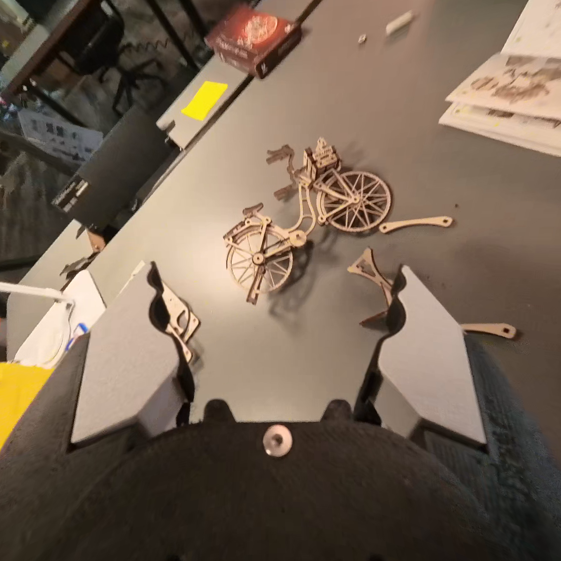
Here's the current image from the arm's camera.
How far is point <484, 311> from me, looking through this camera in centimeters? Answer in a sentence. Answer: From where the picture was taken, point <484, 311> is about 17.4cm away.
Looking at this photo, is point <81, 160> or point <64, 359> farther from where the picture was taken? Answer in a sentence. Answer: Given point <81, 160> and point <64, 359>, the farther one from the lens is point <81, 160>.
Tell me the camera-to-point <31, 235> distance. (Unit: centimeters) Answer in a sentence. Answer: From where the picture was taken, point <31, 235> is about 244.4cm away.
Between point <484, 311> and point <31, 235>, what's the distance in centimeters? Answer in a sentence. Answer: Measured in 3D, the distance from point <484, 311> to point <31, 235> is 359.2cm.
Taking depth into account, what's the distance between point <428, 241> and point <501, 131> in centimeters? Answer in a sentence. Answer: Point <428, 241> and point <501, 131> sit about 11.3cm from each other.
